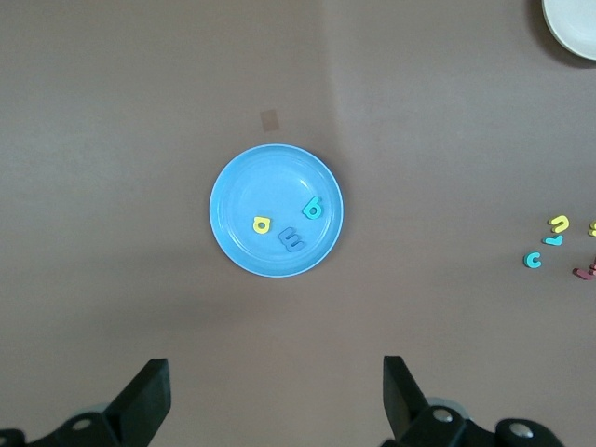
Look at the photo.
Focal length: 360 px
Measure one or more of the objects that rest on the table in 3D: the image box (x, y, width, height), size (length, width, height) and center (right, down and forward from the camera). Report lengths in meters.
blue plate: [210, 144, 134, 134], [0.194, 0.193, 0.018], [-0.032, -0.018, 0.548] m

